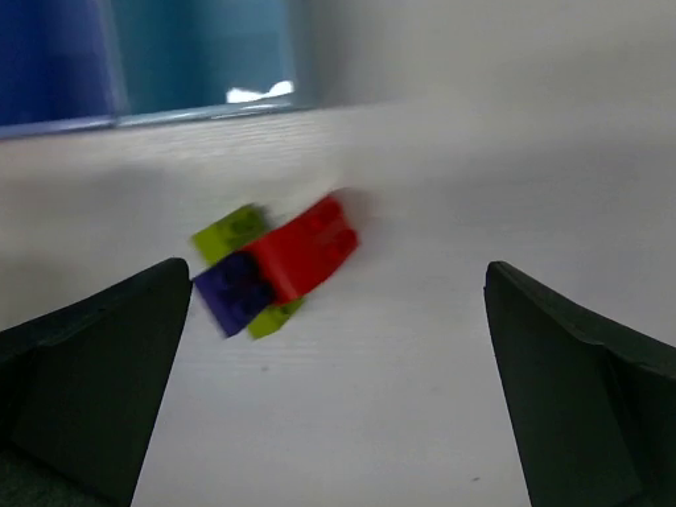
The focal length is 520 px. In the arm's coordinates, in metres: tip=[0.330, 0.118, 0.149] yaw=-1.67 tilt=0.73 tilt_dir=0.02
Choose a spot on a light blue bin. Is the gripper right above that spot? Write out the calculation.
Light blue bin: at (192, 4)
Where the gripper would land: (372, 204)
Offset right in the picture ≈ -0.093 m
Offset up in the picture ≈ 0.105 m
Picture right, in the arm's axes = (cos(yaw), sin(yaw)) = (cos(-1.67), sin(-1.67)) = (-0.099, -0.995)
Picture up, in the arm's axes = (-sin(yaw), cos(yaw)) = (0.995, -0.099)
Move = offset right * picture right + offset up * picture up = -0.093 * (-0.099, -0.995) + 0.105 * (0.995, -0.099) = (0.114, 0.082) m
Target = tip + move = (0.330, 0.118) + (0.114, 0.082) = (0.444, 0.200) m
Length of the move = sqrt(0.114^2 + 0.082^2) = 0.140 m
Lined up (within 0.02 m)? 0.140 >= 0.02, so no
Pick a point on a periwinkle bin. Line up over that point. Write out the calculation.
Periwinkle bin: at (0, 11)
Where the gripper would land: (372, 204)
Offset right in the picture ≈ -0.175 m
Offset up in the picture ≈ 0.097 m
Picture right, in the arm's axes = (cos(yaw), sin(yaw)) = (cos(-1.67), sin(-1.67)) = (-0.099, -0.995)
Picture up, in the arm's axes = (-sin(yaw), cos(yaw)) = (0.995, -0.099)
Move = offset right * picture right + offset up * picture up = -0.175 * (-0.099, -0.995) + 0.097 * (0.995, -0.099) = (0.114, 0.165) m
Target = tip + move = (0.330, 0.118) + (0.114, 0.165) = (0.444, 0.283) m
Length of the move = sqrt(0.114^2 + 0.165^2) = 0.201 m
Lined up before the move (within 0.02 m)? 0.201 >= 0.02, so no
